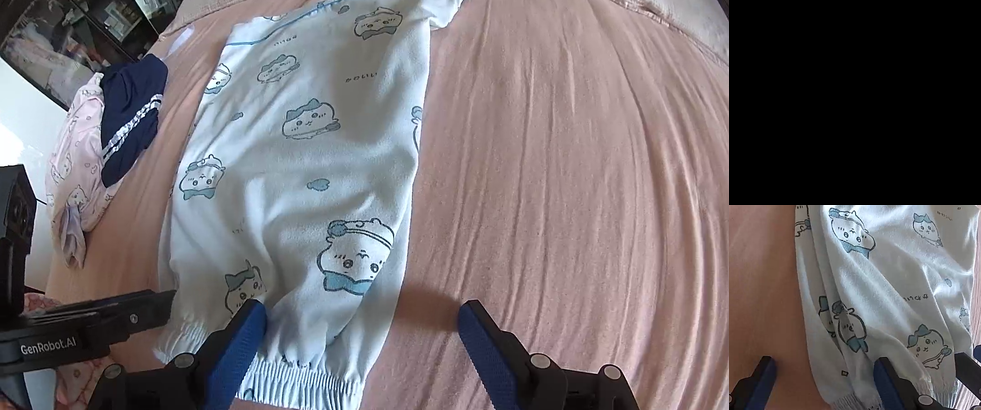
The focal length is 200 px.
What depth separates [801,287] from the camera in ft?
0.36

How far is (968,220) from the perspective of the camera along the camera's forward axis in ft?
0.57

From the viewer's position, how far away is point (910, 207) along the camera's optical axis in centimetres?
14.8

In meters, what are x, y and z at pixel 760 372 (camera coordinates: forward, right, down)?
(0.086, -0.045, 0.032)

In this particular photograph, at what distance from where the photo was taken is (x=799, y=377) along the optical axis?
10.5cm

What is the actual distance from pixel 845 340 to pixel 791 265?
0.05 m

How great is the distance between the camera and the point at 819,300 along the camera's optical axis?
10.9 centimetres

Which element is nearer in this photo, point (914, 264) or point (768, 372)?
point (768, 372)

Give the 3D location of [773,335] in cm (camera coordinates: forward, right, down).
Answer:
(10.4, -4.5, 1.6)

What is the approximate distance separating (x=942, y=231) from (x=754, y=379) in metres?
0.18

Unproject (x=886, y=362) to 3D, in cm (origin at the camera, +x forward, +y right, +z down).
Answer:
(9.7, 1.6, 2.7)

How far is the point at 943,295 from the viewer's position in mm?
141

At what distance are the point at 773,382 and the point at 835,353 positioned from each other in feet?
0.12

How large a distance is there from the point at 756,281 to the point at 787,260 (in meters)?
0.02

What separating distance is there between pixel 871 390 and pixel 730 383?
0.08m

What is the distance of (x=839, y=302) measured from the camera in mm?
109

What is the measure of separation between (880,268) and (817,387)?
0.08 m

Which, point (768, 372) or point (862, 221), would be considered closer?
point (768, 372)

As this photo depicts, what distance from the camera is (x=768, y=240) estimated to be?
0.11 m

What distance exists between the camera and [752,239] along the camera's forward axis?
0.10 meters
